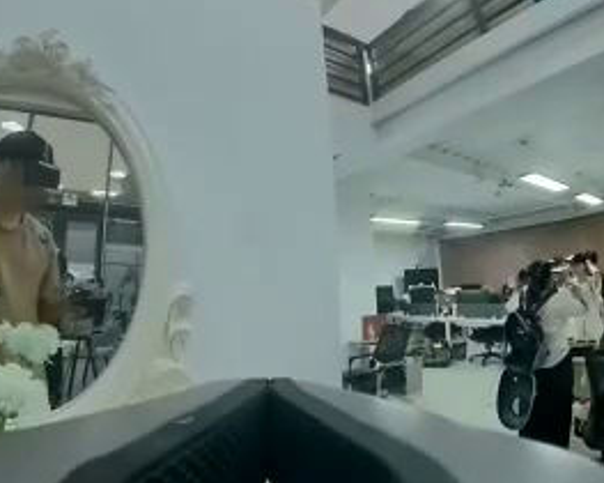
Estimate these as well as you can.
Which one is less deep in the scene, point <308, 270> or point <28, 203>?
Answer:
point <28, 203>
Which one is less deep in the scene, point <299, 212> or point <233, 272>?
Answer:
point <233, 272>
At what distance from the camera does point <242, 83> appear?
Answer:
~72.5 cm
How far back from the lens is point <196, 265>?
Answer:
~60.9 cm
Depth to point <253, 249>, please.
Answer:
~69.3 cm
